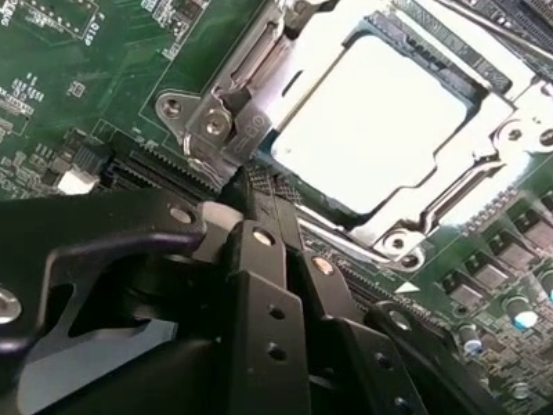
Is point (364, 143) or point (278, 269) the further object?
point (364, 143)

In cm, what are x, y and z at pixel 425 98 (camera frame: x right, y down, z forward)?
(3.9, -2.9, 15.1)

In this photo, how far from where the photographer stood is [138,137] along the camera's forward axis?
0.162 meters

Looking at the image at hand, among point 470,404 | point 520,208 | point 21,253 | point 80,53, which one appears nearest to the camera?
point 21,253

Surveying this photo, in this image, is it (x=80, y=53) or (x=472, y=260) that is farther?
(x=472, y=260)

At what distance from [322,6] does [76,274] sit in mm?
91

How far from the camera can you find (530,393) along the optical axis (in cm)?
22.8

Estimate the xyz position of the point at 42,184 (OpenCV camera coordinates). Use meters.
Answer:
(-0.075, -0.007, 0.170)

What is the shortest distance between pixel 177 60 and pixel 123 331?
0.080m

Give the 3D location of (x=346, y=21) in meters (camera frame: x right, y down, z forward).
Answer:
(0.017, -0.046, 0.140)

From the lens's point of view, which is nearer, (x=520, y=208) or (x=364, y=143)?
(x=364, y=143)

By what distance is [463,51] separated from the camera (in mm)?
151

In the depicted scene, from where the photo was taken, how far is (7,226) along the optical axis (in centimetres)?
8.0

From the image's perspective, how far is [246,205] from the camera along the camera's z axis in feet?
0.452

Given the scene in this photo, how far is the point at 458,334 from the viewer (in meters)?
0.207

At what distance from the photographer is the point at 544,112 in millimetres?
161

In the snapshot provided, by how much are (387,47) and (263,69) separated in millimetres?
32

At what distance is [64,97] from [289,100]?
6.5cm

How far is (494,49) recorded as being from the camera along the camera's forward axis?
15.1 cm

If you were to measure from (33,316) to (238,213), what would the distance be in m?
0.072

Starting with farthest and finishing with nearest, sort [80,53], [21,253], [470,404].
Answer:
[80,53] > [470,404] > [21,253]

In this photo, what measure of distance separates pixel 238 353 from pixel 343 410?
22 mm

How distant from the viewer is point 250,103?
15.1cm
